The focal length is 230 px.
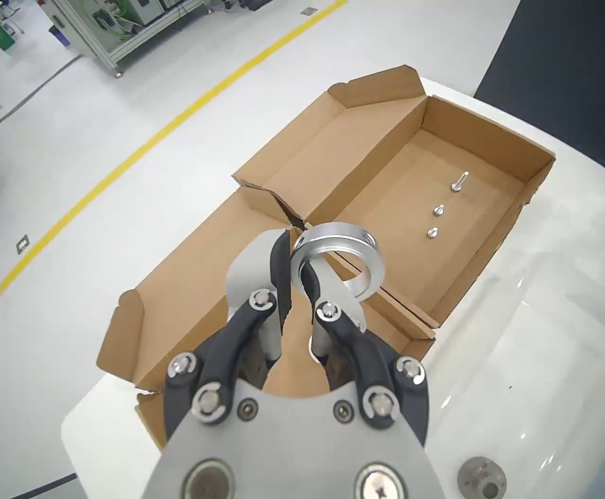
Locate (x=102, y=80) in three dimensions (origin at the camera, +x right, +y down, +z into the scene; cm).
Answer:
(-190.5, -171.2, 204.1)

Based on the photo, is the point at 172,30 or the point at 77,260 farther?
the point at 172,30

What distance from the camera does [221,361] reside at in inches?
2.62

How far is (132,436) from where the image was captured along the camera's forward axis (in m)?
0.330

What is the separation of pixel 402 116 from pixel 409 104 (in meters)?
0.043

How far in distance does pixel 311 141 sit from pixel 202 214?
1.007 meters

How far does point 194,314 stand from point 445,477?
15.08 inches

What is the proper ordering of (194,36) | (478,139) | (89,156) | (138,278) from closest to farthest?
(478,139)
(138,278)
(89,156)
(194,36)

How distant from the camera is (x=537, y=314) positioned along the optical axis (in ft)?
0.942

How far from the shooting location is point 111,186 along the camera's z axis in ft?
5.002

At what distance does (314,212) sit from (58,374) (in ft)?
5.686

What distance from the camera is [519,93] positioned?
77.1 cm

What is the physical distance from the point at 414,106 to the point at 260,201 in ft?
0.989

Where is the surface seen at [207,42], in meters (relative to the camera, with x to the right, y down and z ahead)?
(-0.804, -1.940, 1.947)

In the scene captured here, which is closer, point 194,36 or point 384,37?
point 384,37

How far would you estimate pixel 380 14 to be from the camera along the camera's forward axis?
174.5 cm

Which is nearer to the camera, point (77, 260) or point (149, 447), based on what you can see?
point (149, 447)

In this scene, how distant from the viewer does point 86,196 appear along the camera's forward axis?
5.039 ft

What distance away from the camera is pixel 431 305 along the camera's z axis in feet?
1.034

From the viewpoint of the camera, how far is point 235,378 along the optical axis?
65 mm

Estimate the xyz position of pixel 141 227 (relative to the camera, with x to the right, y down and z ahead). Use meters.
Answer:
(-0.951, -0.165, 1.370)

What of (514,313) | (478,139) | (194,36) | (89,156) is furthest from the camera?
(194,36)

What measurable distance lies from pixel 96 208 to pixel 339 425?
2008 mm
